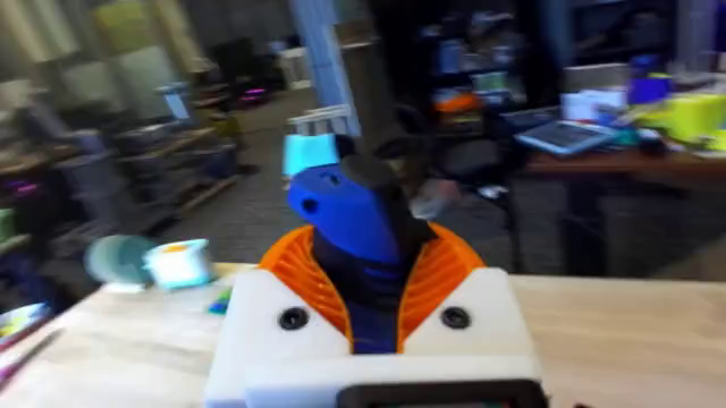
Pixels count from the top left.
Tell me how far into the scene point (158, 102) sits, measured from the camera. Reply in plain English.
Looks like 5.04 m.
Tell me how far into the scene point (701, 240) sits, measured from the camera. Reply in plain English.
Looks like 2.10 m.
Tell me how far into the scene point (708, 19) sits, measured from the camera. Reply in plain English.
Looks like 1.74 m.
Tell me how far into the scene point (302, 83) sits, measured from the camera. Reply in plain English.
Looks like 6.04 m.
Tell me how far into the scene point (16, 155) sits, measured from the camera. Reply in plain English.
Looks like 3.87 m.
